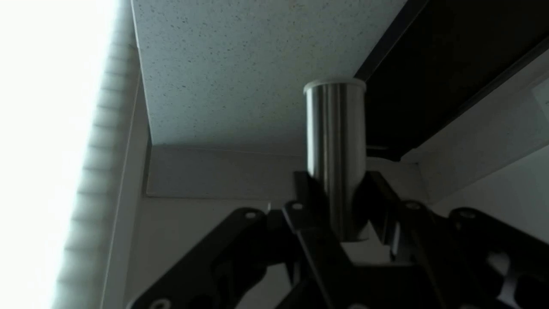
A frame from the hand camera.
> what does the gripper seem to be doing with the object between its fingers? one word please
holding
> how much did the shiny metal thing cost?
can't tell from a photo
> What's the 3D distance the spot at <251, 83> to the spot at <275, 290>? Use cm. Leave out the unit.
38.3
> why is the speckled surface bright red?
it isn't red, the speckled surface is a pale grey.
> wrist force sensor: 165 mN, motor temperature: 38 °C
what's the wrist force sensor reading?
165 mN
